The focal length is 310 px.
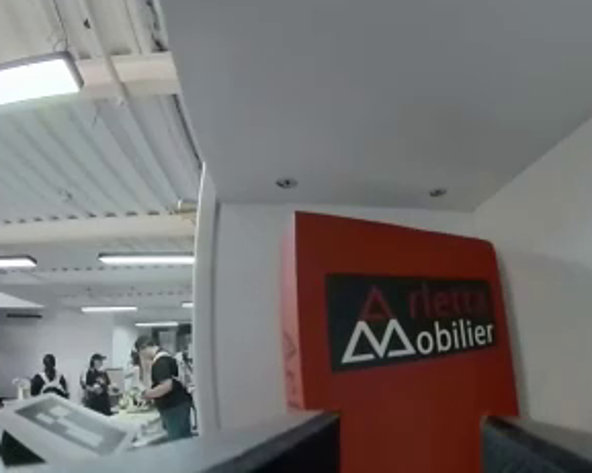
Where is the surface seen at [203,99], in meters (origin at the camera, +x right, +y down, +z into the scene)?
(-0.051, -0.071, 0.169)

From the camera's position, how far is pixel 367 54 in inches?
5.26

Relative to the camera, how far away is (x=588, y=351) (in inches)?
4.94

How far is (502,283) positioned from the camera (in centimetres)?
22.3

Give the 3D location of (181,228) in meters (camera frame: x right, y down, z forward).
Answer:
(-1.159, -0.090, 3.310)

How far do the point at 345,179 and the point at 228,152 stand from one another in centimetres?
8.6

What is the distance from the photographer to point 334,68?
0.473ft

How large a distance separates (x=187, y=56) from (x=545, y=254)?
25.0cm

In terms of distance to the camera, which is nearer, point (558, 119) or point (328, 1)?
point (328, 1)

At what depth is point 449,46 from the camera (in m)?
0.120

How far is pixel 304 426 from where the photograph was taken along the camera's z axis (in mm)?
85

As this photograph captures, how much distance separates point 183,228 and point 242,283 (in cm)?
324.5

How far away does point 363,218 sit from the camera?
280mm

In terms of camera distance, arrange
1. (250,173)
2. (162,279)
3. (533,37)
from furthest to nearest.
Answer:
(162,279), (250,173), (533,37)

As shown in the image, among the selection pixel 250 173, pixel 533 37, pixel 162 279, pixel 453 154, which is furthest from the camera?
pixel 162 279

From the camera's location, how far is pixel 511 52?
113mm

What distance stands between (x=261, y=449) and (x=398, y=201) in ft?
0.791

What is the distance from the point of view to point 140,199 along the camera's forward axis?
307.8 centimetres

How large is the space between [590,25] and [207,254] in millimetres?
286

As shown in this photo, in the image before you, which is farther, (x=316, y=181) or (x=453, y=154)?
(x=316, y=181)

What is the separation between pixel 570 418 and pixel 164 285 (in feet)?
13.329

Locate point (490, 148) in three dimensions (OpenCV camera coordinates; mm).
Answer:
(129, -66, 183)
